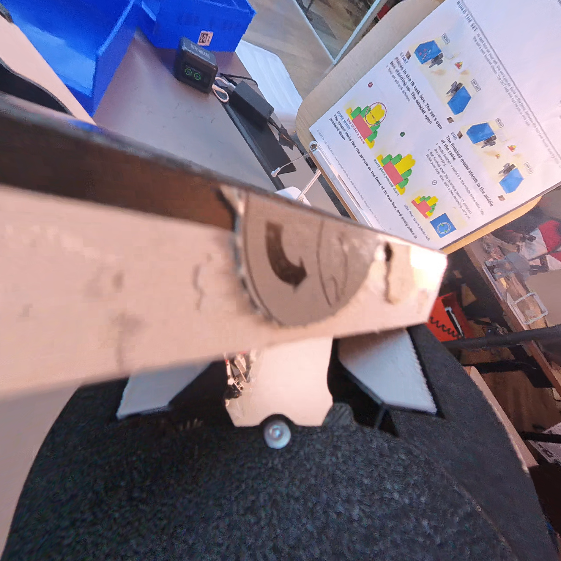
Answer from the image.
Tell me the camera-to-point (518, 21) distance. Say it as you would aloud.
thirty centimetres

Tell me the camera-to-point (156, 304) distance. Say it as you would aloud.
four centimetres

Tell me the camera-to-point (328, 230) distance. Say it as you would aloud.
five centimetres

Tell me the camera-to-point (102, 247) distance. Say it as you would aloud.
three centimetres

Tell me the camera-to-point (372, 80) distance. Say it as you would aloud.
thirty-five centimetres

